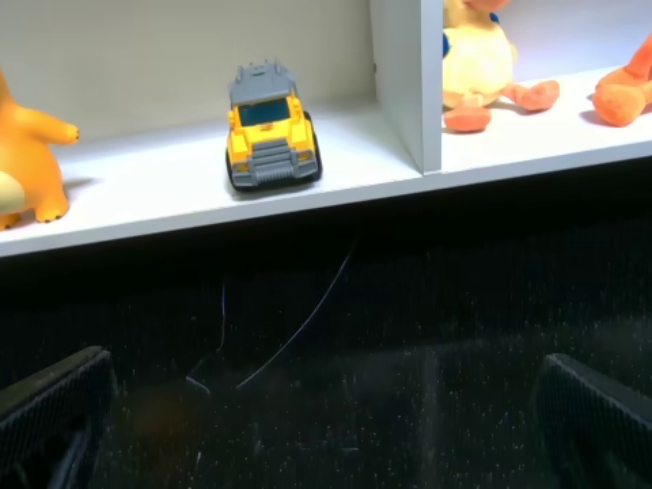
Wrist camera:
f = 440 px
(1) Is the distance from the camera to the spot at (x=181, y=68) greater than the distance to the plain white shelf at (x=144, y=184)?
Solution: Yes
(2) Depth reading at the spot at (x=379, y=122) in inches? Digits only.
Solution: 15.2
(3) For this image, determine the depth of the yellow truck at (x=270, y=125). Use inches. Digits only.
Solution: 11.2
